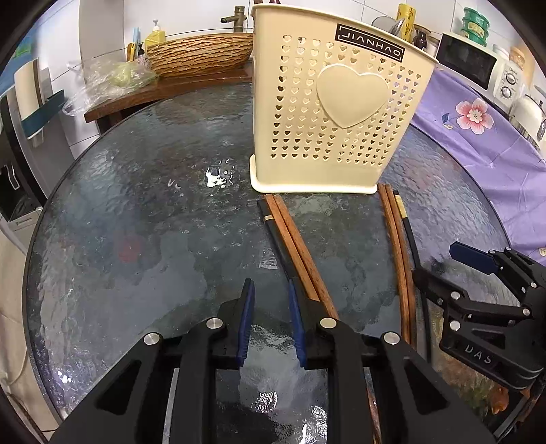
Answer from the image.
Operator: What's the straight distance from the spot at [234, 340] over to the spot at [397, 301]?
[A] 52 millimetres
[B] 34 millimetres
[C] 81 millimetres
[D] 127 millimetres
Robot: [D]
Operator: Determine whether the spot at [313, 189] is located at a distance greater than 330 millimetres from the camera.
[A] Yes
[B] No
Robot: [B]
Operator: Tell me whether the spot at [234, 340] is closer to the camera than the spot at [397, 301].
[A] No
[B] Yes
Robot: [B]
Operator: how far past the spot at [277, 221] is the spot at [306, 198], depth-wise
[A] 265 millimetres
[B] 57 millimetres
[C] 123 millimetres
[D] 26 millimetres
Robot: [D]
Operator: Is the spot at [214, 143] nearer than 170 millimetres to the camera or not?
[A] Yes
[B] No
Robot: [B]
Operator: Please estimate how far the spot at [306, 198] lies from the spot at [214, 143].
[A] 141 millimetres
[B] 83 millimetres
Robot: [A]
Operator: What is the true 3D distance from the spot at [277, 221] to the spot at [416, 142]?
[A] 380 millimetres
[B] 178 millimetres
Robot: [A]
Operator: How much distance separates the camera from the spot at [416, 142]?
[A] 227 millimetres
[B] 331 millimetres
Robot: [B]
